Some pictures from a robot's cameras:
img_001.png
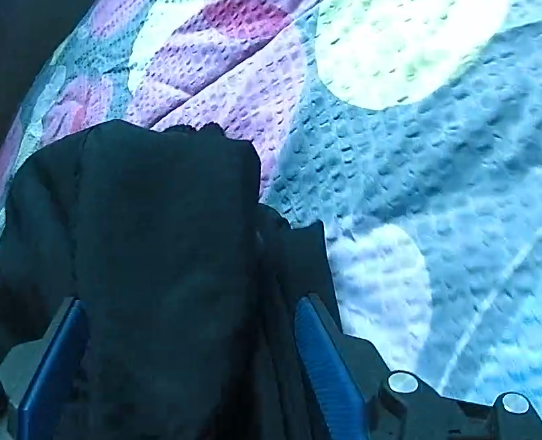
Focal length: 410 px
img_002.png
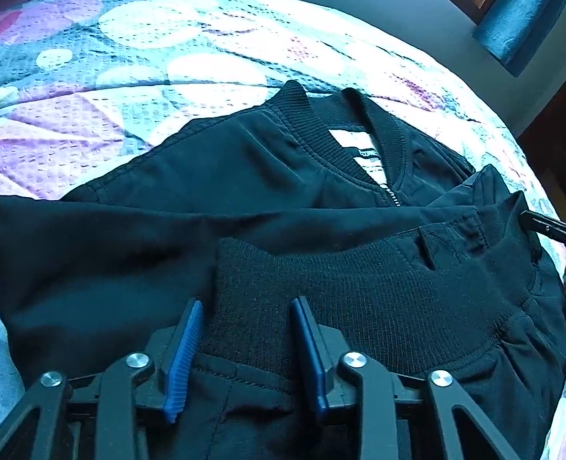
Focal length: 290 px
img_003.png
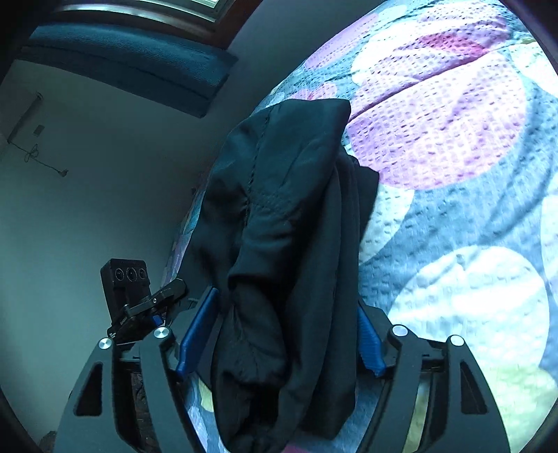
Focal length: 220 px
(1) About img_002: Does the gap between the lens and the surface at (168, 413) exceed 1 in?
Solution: yep
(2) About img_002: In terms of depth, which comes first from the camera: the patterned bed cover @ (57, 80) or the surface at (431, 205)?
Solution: The patterned bed cover @ (57, 80) is nearer.
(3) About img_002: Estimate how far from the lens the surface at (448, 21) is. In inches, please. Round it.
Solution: It's roughly 28 in from the lens.
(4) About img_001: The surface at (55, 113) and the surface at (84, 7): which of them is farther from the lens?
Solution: That would be the surface at (84, 7).
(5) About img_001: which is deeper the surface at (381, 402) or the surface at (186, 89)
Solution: The surface at (186, 89) is more distant.
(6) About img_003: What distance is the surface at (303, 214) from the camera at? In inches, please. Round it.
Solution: Close to 4 in.
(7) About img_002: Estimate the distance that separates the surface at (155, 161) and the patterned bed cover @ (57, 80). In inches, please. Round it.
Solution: Approximately 5 in.
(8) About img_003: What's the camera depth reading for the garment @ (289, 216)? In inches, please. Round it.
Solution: Around 4 in.
